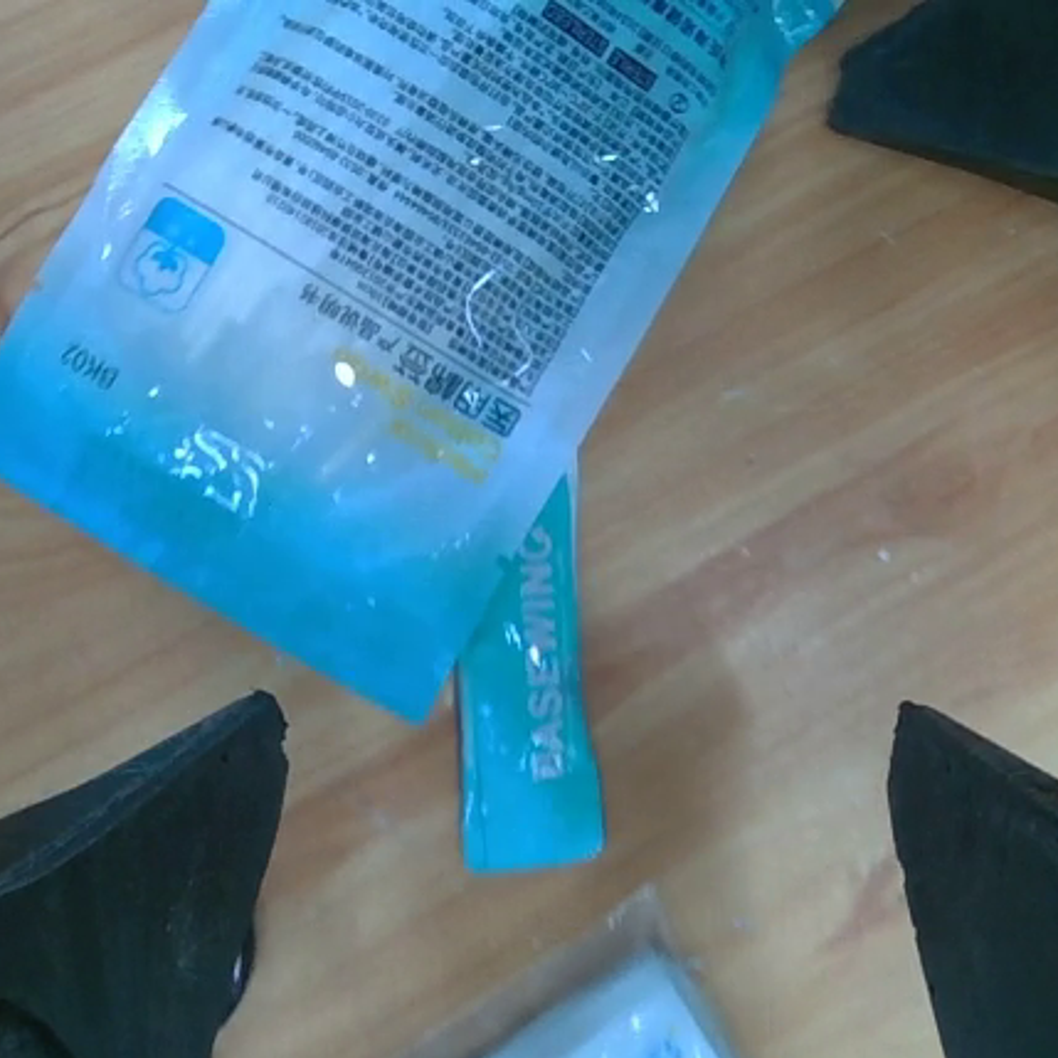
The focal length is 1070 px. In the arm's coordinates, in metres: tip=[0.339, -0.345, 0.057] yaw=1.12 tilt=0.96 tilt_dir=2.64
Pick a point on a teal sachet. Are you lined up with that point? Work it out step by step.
Teal sachet: pixel (531, 741)
Spot straight below the gripper: (563, 716)
Offset right in the image ≈ -0.005 m
Offset up in the image ≈ -0.005 m
Image right, in the arm's axes = (cos(yaw), sin(yaw)) = (cos(1.12), sin(1.12)) = (0.436, 0.900)
Image up, in the arm's axes = (-sin(yaw), cos(yaw)) = (-0.900, 0.436)
Move = offset right × image right + offset up × image up = -0.005 × (0.436, 0.900) + (-0.005) × (-0.900, 0.436) = (0.002, -0.007) m
New position = tip + move = (0.339, -0.345) + (0.002, -0.007) = (0.341, -0.352) m
Distance to move = √(0.002² + (-0.007)²) = 0.007 m
Lined up (within 0.02 m)? 0.007 < 0.02, so yes
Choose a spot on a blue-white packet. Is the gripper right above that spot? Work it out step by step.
Blue-white packet: pixel (366, 321)
Spot straight below the gripper: (563, 716)
Offset right in the image ≈ -0.035 m
Offset up in the image ≈ 0.065 m
Image right, in the arm's axes = (cos(yaw), sin(yaw)) = (cos(1.12), sin(1.12)) = (0.436, 0.900)
Image up, in the arm's axes = (-sin(yaw), cos(yaw)) = (-0.900, 0.436)
Move = offset right × image right + offset up × image up = -0.035 × (0.436, 0.900) + 0.065 × (-0.900, 0.436) = (-0.074, -0.003) m
New position = tip + move = (0.339, -0.345) + (-0.074, -0.003) = (0.265, -0.348) m
Distance to move = √((-0.074)² + (-0.003)²) = 0.074 m
Lined up (within 0.02 m)? 0.074 ≥ 0.02, so no
